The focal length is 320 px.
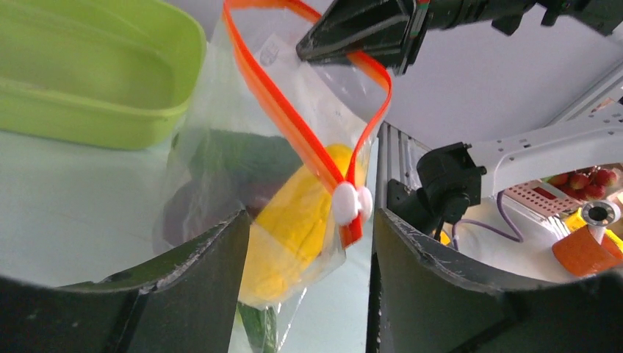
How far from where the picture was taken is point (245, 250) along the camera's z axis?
0.474 ft

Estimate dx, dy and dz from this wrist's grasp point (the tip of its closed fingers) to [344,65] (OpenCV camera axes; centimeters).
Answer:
(2.5, -10.1, 8.5)

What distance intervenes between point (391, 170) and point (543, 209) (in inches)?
19.00

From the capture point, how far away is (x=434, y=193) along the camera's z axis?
41.8 centimetres

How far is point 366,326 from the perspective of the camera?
0.359 meters

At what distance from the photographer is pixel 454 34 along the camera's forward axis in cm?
60.3

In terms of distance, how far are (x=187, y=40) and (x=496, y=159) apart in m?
0.469

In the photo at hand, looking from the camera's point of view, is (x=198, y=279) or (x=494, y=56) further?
(x=494, y=56)

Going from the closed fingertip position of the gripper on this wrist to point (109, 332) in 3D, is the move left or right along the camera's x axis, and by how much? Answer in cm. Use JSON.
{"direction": "left", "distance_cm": 3.4}

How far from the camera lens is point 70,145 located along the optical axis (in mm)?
336

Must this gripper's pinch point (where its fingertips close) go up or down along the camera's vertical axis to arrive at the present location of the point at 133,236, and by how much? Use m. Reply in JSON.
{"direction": "down", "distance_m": 0.038}

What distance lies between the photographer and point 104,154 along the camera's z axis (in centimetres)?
34.9

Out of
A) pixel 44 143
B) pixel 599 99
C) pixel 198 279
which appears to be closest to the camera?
pixel 198 279

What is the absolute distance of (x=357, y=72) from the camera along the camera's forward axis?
0.753 ft

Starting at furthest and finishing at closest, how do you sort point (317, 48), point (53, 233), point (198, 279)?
1. point (53, 233)
2. point (317, 48)
3. point (198, 279)

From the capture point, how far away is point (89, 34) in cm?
46.4

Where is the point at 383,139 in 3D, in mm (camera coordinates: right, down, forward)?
(153, -82, 690)

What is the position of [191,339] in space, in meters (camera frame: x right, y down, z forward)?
(-0.032, 0.042, 0.081)

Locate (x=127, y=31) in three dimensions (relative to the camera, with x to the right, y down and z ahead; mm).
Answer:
(-287, -224, 482)

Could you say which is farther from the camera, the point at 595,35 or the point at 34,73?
the point at 595,35

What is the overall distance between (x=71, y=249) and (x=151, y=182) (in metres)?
0.102

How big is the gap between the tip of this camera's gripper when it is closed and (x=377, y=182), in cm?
43.5

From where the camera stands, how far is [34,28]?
1.395 feet

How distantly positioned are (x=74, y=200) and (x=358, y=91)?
0.284 meters

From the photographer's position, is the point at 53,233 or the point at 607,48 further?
the point at 607,48

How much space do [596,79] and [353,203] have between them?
2.467ft

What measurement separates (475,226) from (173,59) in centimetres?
62.3
